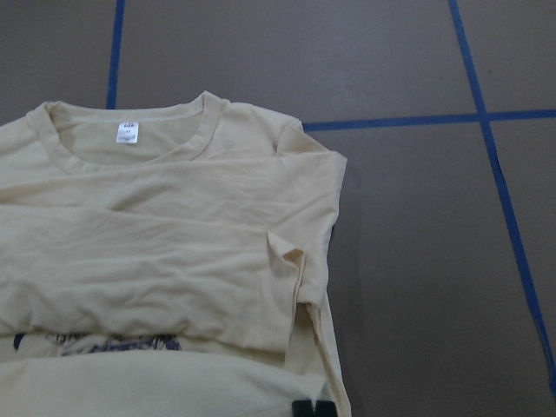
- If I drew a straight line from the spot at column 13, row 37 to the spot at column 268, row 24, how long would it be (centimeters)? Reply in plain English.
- I get 29.9 centimetres.
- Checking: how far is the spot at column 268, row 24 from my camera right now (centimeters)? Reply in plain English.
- The spot at column 268, row 24 sits about 46.9 centimetres away.
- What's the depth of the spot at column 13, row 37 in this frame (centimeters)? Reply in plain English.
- I'd say 46.8 centimetres.
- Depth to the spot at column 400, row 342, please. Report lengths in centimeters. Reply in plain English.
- 34.3 centimetres from the camera.
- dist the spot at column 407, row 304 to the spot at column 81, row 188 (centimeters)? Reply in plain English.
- Roughly 32.0 centimetres.
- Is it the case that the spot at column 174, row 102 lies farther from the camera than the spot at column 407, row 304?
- yes
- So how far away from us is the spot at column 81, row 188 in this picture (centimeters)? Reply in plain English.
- Close to 38.2 centimetres.
